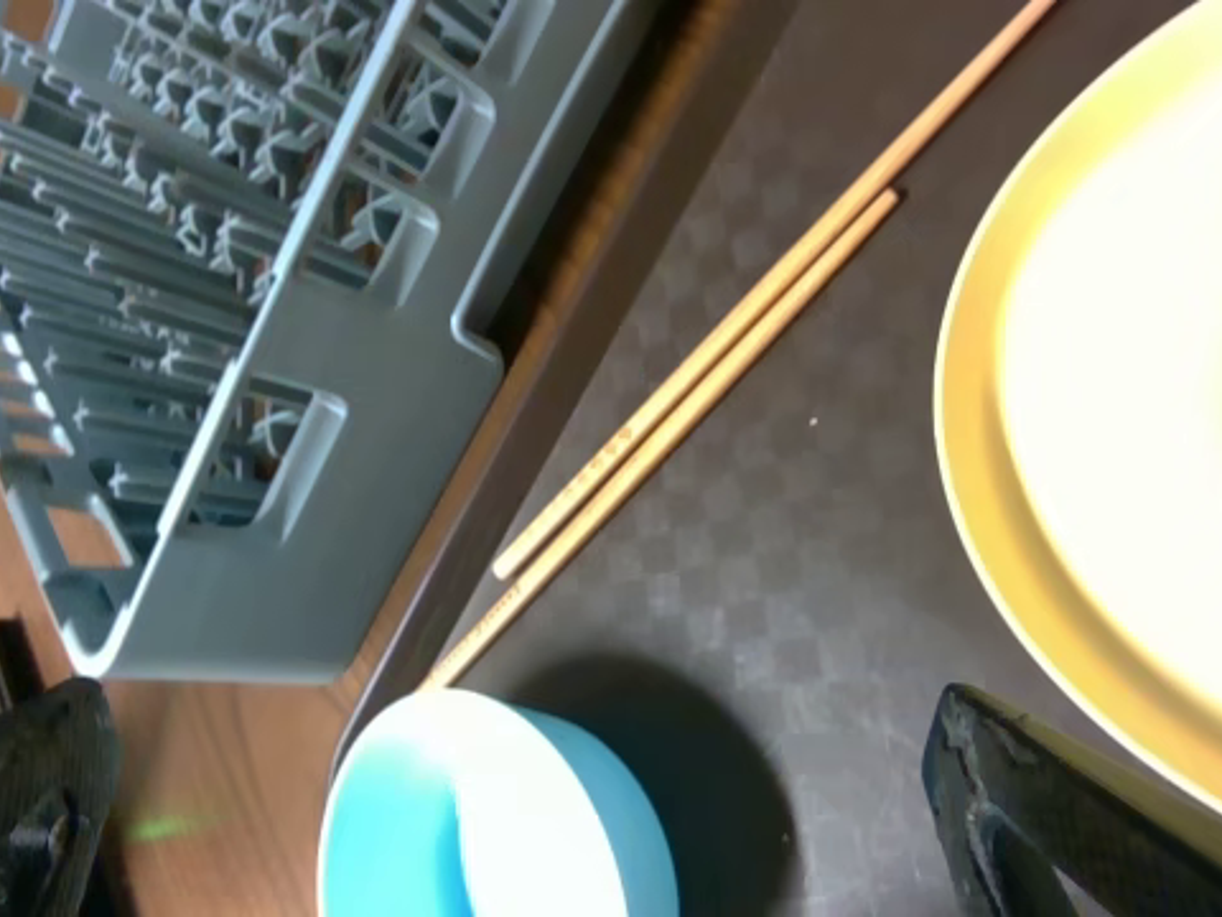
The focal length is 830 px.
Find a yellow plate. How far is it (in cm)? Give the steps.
Location: (1136, 355)
Opposite edges: (1132, 52), (1132, 750)
Size in the image = 750 - 52 = 698 px
Actual size: about 14.9 cm
Depth = focal length * actual size / size in the image = 830 * 14.9 / 698 = 17.7 cm
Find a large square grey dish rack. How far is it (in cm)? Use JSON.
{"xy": [225, 230], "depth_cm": 42.9}
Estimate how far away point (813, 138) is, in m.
0.249
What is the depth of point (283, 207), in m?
0.406
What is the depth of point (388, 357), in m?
0.284
